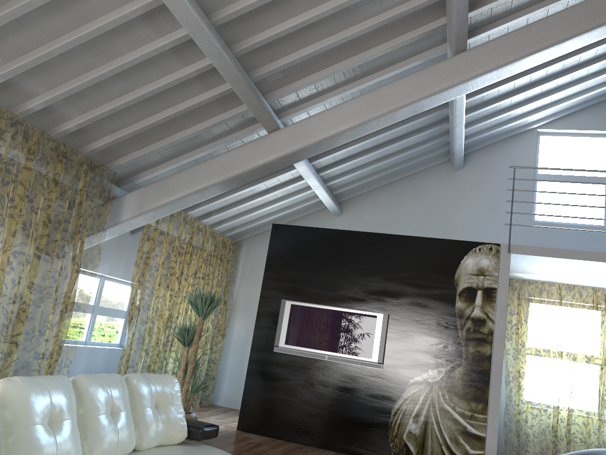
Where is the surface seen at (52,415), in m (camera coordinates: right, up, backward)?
(-1.12, -0.84, -2.35)

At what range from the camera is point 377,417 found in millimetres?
5962

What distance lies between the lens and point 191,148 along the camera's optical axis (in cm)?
580

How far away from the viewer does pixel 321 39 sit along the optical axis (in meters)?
4.74

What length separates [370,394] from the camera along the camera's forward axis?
6.05 m

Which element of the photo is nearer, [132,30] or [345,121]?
[132,30]

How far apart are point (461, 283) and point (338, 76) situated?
2.73 meters

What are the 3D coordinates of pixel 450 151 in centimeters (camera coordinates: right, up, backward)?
(218, 112, -776)

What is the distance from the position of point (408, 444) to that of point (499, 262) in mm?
2312

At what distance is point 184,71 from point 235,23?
25.2 inches

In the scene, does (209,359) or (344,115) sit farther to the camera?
(209,359)

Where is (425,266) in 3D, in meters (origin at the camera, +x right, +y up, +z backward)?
(1.45, -0.46, -6.24)

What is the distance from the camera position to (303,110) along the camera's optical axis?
5.63 meters

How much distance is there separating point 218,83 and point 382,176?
152 inches

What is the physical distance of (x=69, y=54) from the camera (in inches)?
159

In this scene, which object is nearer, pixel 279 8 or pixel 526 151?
pixel 279 8

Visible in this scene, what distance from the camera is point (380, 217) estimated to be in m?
8.28

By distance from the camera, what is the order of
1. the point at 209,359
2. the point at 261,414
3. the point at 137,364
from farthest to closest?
the point at 209,359 > the point at 137,364 > the point at 261,414

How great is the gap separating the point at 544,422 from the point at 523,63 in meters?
8.94

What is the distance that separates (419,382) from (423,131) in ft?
10.5

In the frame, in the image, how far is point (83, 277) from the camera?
10372mm

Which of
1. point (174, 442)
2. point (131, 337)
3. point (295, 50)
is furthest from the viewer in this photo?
point (131, 337)

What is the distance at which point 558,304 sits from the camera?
39.9 feet
